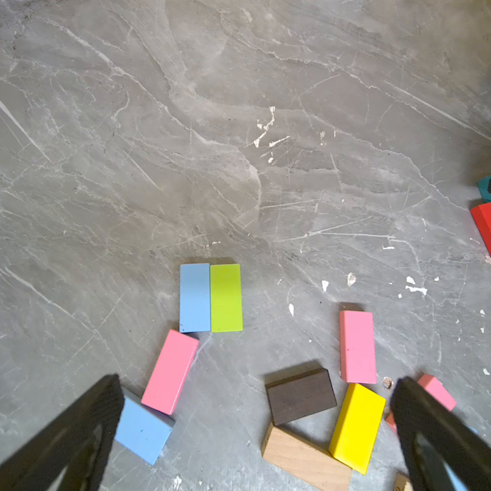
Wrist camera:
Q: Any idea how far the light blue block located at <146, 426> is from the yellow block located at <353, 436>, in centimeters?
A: 17.9
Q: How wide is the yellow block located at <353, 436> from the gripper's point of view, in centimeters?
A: 3.5
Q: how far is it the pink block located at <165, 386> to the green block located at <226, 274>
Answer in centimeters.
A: 10.6
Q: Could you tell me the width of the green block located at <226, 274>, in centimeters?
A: 2.9
